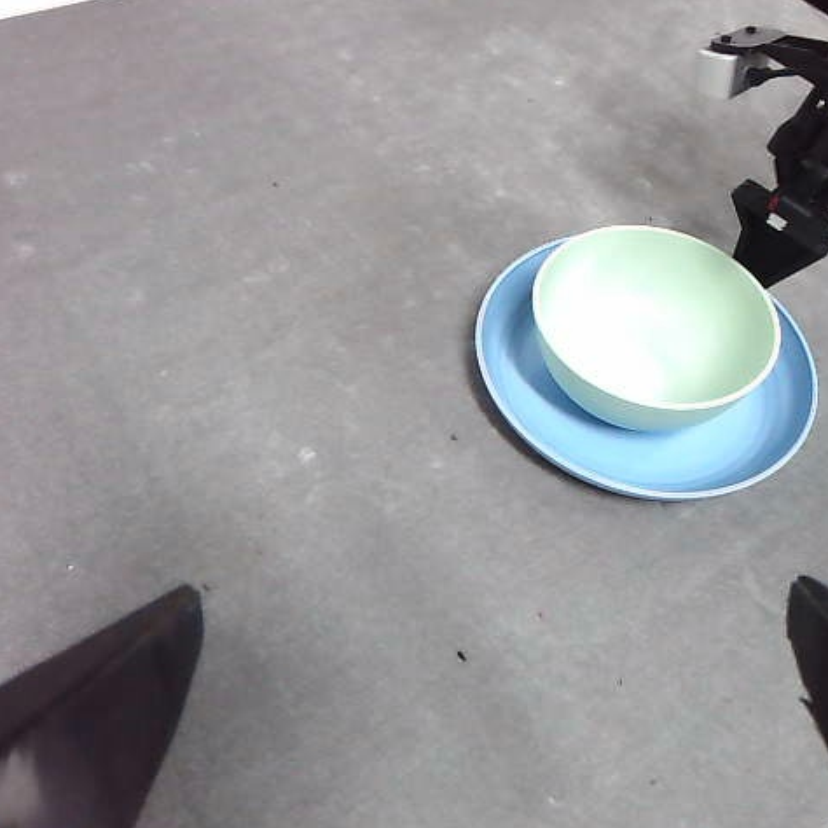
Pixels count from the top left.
Q: Suppose the blue plate at pixel (724,455) gets nudged to the right in the picture; would it end up more centred?
a. no b. yes
A: a
Q: Cutting the print down the middle and keeping only the right piece, would you still have most of the green bowl at pixel (657,332)?
a. no b. yes
A: b
